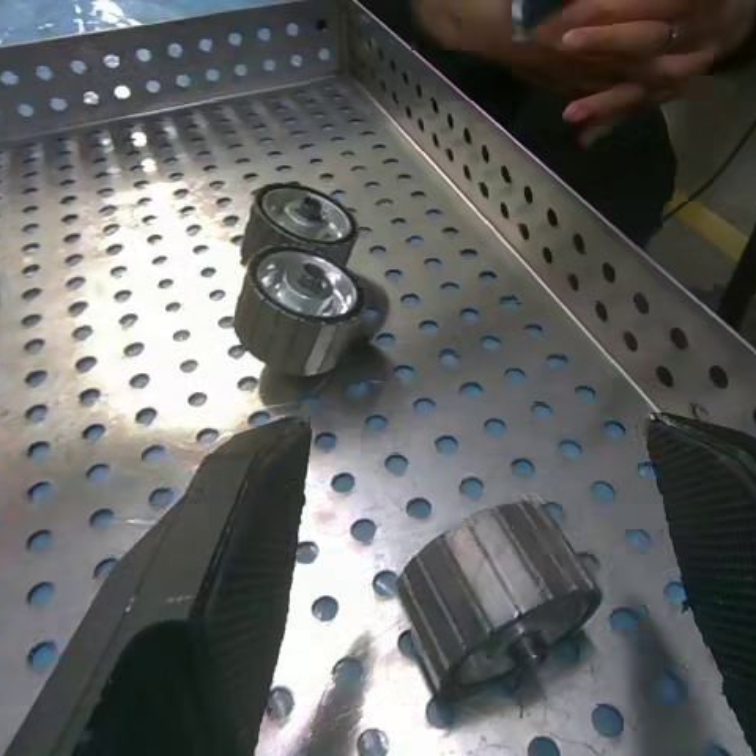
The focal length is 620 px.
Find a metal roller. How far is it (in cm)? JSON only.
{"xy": [500, 586], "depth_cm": 12.3}
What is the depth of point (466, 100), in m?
0.250
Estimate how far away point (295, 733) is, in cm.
12.9
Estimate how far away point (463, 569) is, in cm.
12.8
